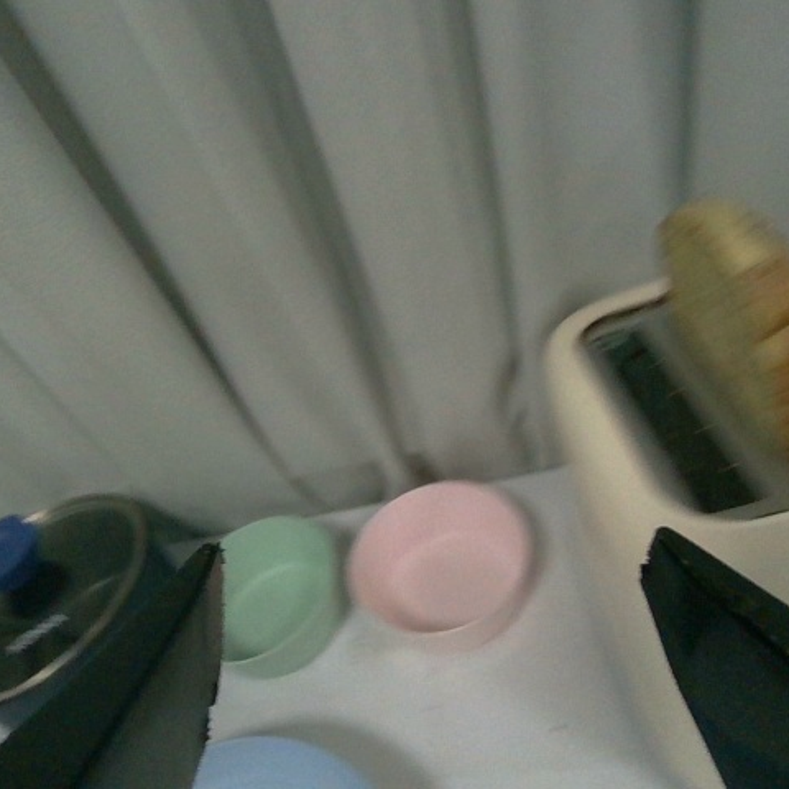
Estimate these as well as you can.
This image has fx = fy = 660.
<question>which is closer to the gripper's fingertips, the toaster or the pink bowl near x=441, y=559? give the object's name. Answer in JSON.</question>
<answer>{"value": "toaster"}</answer>
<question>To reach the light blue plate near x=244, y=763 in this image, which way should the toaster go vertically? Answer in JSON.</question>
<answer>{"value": "down"}</answer>
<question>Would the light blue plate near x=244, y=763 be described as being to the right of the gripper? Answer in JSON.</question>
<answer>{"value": false}</answer>
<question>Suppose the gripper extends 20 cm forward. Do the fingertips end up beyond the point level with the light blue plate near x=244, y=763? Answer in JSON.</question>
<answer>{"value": true}</answer>
